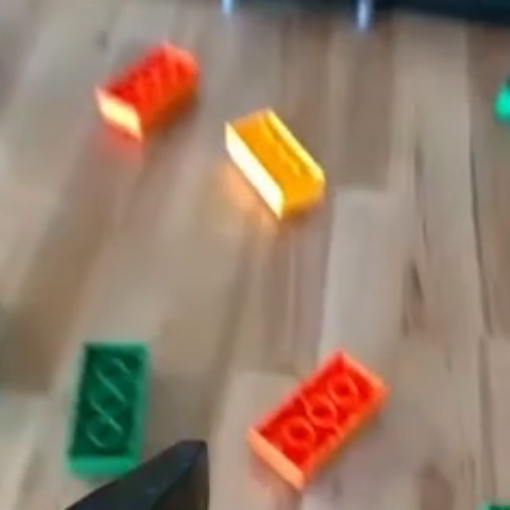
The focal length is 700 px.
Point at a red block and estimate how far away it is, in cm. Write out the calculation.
Position in the image: (318, 413)
Opposite edges: (270, 465), (366, 369)
Size in pixels = sqrt((366 - 270)^2 + (465 - 369)^2) = 136 px
Physical size: about 7.0 cm
Distance = focal length * physical size / size in pixels = 700 * 7.0 / 136 = 36.0 cm
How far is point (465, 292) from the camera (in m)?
0.418
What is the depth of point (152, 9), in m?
0.539
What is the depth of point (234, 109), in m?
0.485
